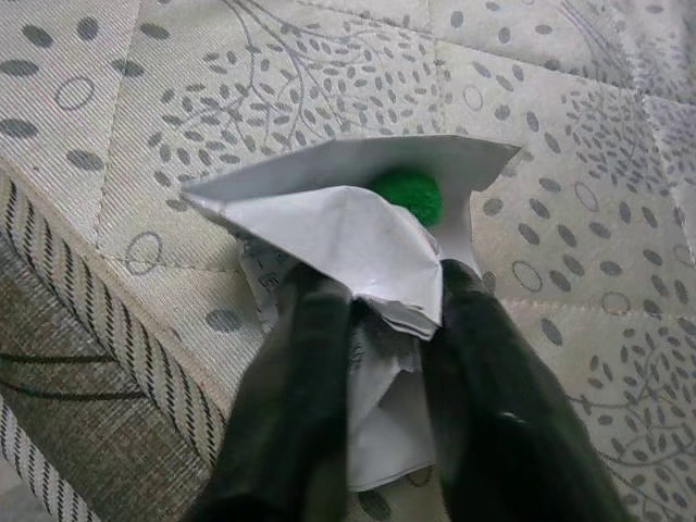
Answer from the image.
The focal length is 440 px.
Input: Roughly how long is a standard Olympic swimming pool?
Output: A standard Olympic swimming pool is 50 metres long.
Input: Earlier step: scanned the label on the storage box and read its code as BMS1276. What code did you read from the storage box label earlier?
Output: The code on the storage box label was BMS1276.
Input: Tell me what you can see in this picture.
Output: I see my two dark gripper fingers holding folded white paper with a small green fuzzy ball tucked in it, above a pale quilted fabric with a leafy pattern.
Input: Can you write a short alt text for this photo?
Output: Dark gripper fingers hold a folded piece of white paper with a fuzzy green ball in it.
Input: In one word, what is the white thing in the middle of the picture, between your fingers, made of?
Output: Paper
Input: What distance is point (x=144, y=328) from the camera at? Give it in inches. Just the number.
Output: 3.7
